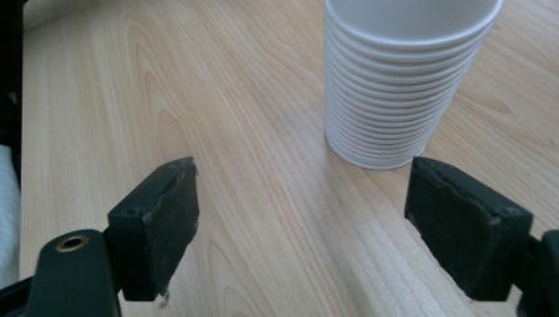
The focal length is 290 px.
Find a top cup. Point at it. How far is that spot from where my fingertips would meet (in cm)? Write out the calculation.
Where the fingertips would meet: at (301, 175), depth ≈ 11.2 cm
Top cup: at (397, 24), depth ≈ 10.5 cm
Forward = object depth - fingertip depth = 10.5 - 11.2 = -0.7 cm
Right of the fingertips ≈ 3.5 cm
Down from the fingertips ≈ -5.6 cm
Distance = √(forward² + right² + down²) = √((-0.7)² + 3.5² + (-5.6)²) = 6.6 cm
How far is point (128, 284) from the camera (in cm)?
6.7
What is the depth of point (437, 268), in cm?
15.7
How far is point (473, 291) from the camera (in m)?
0.068
